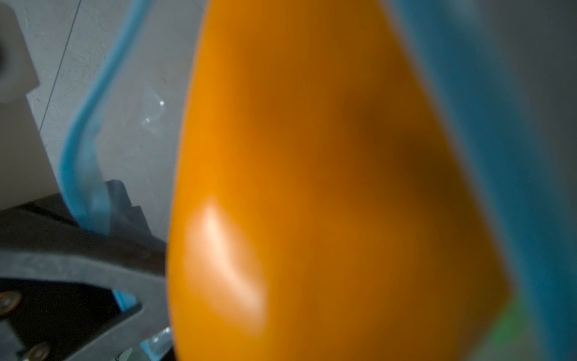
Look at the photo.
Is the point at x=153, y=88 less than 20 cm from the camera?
no

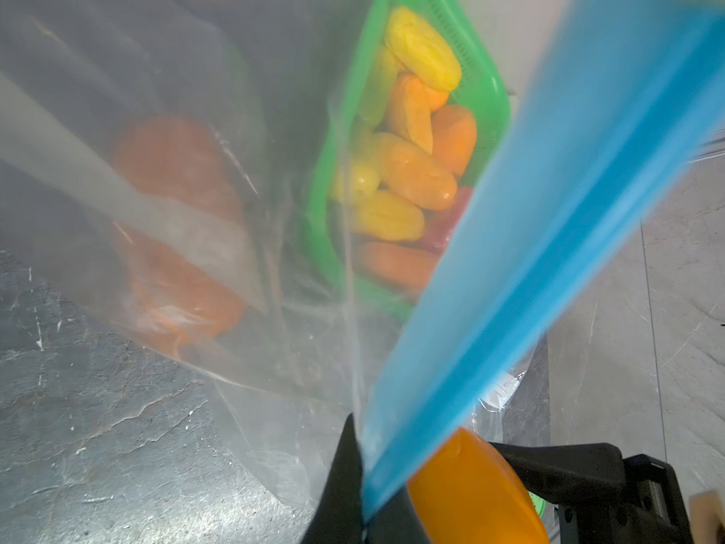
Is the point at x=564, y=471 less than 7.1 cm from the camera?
no

